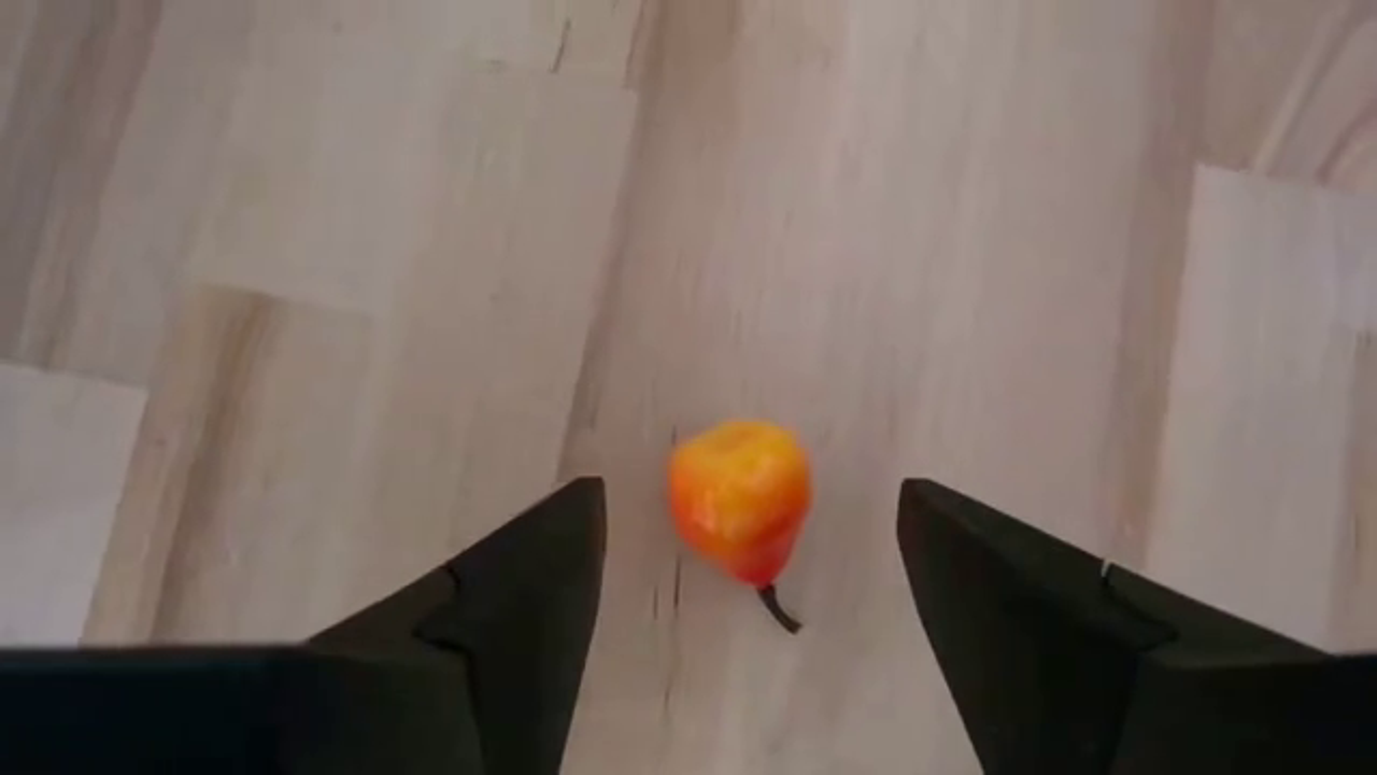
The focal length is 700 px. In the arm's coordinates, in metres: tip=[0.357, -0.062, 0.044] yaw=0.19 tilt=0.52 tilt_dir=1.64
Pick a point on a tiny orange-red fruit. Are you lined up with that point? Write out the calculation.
Tiny orange-red fruit: at (739, 466)
Going straight down, the gripper lands at: (740, 515)
Offset right in the picture ≈ 0.000 m
Offset up in the picture ≈ 0.009 m
Picture right, in the arm's axes = (cos(yaw), sin(yaw)) = (cos(0.19), sin(0.19)) = (0.982, 0.189)
Picture up, in the arm's axes = (-sin(yaw), cos(yaw)) = (-0.189, 0.982)
Move = offset right * picture right + offset up * picture up = 0.000 * (0.982, 0.189) + 0.009 * (-0.189, 0.982) = (-0.002, 0.009) m
Goal = tip + move = (0.357, -0.062) + (-0.002, 0.009) = (0.355, -0.053) m
Length of the move = sqrt((-0.002)^2 + 0.009^2) = 0.009 m
Lined up (within 0.02 m)? 0.009 < 0.02, so yes
